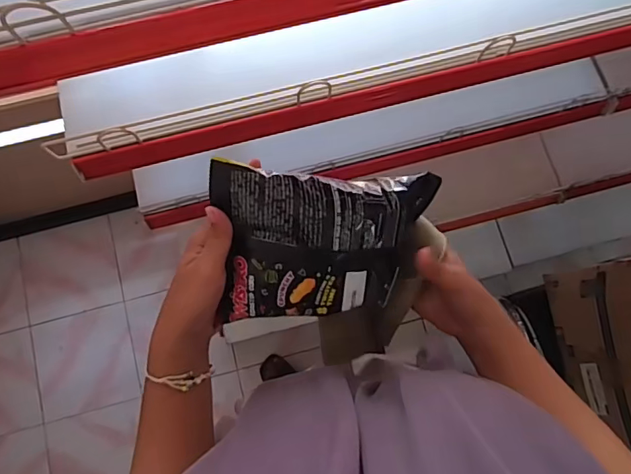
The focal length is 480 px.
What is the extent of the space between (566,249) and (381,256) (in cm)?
147.5

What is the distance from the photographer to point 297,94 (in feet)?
1.884

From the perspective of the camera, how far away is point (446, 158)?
1.091 m

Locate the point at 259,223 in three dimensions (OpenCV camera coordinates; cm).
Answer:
(-4.5, -1.1, 38.3)

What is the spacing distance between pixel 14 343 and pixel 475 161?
1413 mm

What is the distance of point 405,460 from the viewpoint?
0.953 ft

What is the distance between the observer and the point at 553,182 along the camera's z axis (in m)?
1.080

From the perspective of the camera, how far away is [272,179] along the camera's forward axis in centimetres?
37.0

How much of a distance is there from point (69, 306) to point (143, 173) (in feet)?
2.889

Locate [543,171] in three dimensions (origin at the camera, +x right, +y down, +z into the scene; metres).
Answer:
(0.518, -0.148, 1.081)

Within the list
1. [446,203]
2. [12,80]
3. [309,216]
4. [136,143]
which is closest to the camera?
[309,216]

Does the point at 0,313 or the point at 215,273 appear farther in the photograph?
the point at 0,313

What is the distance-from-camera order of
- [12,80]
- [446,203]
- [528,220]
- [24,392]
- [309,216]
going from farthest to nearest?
[528,220]
[24,392]
[446,203]
[12,80]
[309,216]

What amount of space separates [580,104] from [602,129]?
10.05 inches

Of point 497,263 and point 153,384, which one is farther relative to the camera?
point 497,263

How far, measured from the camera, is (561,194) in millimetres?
1075

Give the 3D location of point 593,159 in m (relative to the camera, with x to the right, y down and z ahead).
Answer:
(0.612, -0.170, 1.045)

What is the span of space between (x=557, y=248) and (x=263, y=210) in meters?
1.568

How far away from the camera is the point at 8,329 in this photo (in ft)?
4.720

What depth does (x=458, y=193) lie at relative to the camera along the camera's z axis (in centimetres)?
111.4

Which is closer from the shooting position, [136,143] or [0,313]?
[136,143]

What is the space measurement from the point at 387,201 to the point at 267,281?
12.4 centimetres

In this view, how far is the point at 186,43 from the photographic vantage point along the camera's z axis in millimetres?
492
